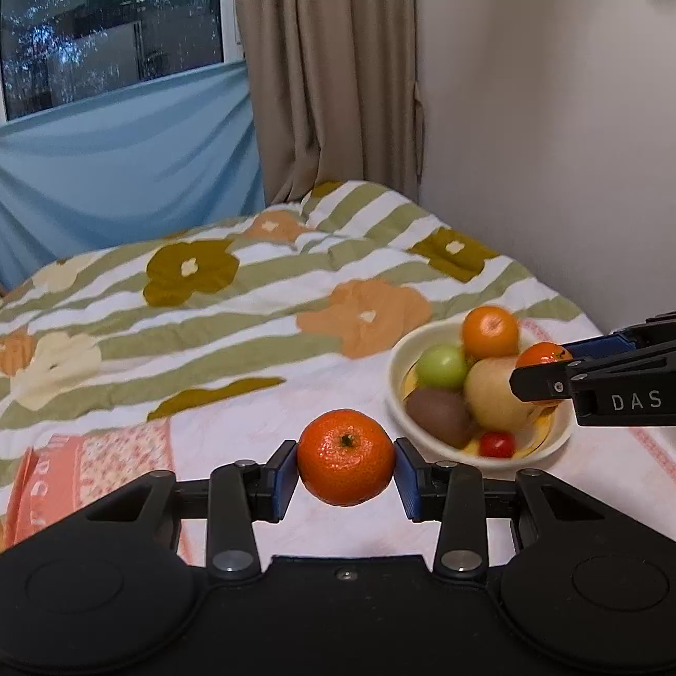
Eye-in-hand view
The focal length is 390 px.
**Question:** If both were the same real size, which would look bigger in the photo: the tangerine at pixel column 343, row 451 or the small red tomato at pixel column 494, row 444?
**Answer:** The tangerine.

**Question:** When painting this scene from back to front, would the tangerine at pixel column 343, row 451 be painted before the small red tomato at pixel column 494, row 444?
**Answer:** No.

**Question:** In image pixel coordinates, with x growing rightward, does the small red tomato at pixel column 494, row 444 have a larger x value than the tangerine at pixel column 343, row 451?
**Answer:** Yes.

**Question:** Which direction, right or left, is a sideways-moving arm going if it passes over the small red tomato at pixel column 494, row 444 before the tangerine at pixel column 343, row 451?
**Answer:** Left.

